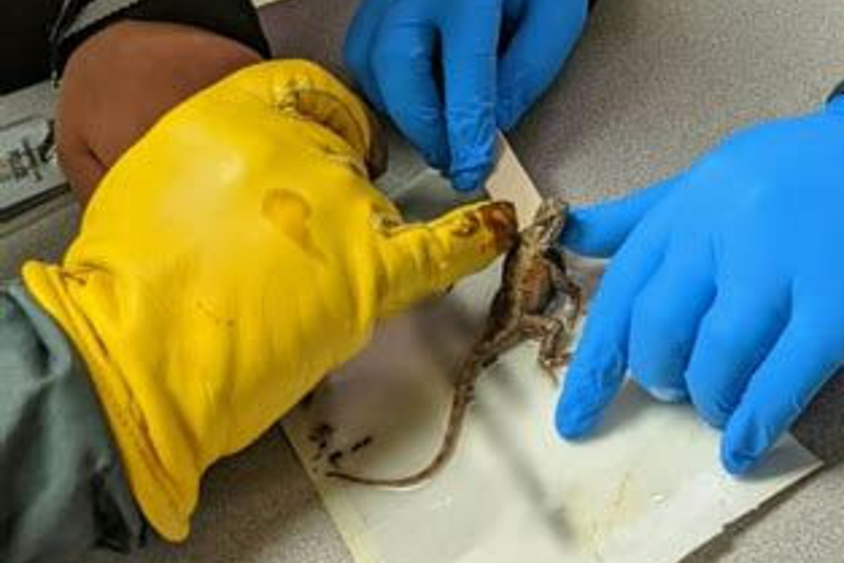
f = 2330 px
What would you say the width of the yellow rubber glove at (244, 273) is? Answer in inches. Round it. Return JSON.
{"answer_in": 4}
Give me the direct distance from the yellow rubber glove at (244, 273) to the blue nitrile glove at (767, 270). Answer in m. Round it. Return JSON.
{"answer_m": 0.19}
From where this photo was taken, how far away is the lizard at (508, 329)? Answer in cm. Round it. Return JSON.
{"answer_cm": 89}
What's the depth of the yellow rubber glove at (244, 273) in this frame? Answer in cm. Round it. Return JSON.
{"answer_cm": 83}
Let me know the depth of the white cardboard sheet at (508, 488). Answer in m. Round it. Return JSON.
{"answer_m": 0.84}
